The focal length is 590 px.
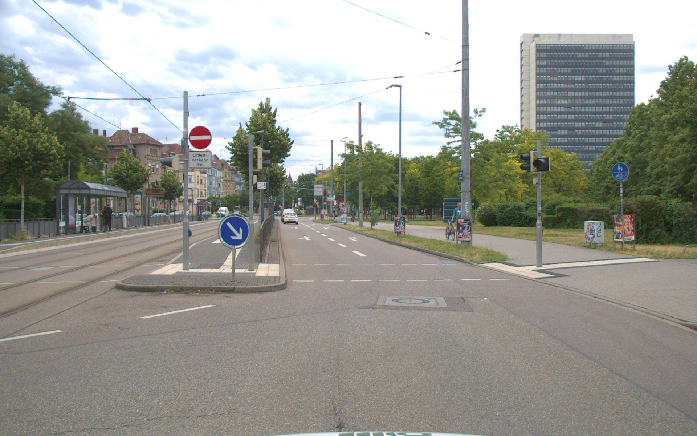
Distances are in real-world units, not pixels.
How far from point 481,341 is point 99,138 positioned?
61.0 metres

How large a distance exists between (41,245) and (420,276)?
17.1 metres

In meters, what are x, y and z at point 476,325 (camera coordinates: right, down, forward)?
(1.74, 1.50, 8.33)

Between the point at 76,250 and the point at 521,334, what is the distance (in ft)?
68.3

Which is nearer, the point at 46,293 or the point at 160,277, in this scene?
the point at 46,293

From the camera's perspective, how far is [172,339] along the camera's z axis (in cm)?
711

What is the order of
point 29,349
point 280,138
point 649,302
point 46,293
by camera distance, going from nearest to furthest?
1. point 29,349
2. point 649,302
3. point 46,293
4. point 280,138

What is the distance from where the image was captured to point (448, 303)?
10363 mm

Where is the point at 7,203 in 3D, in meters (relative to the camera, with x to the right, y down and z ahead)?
(-31.56, -0.93, 53.34)

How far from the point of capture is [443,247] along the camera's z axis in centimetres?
2353

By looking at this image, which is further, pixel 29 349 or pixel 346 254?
pixel 346 254

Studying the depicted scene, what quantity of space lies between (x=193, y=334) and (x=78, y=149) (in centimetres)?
4870

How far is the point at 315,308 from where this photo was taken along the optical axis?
9687 mm

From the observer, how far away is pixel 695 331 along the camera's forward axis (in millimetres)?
7768

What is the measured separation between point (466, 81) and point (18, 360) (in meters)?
21.3

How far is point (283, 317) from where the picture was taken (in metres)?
8.69

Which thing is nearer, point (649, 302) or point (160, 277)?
point (649, 302)

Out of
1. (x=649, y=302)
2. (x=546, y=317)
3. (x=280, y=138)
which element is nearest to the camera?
(x=546, y=317)

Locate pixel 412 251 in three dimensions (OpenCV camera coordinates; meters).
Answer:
(2.36, 1.44, 23.58)

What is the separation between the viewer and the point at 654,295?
35.4 ft

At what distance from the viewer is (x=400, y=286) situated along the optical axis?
41.4ft

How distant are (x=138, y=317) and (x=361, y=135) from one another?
156ft

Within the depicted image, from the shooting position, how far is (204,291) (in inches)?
443
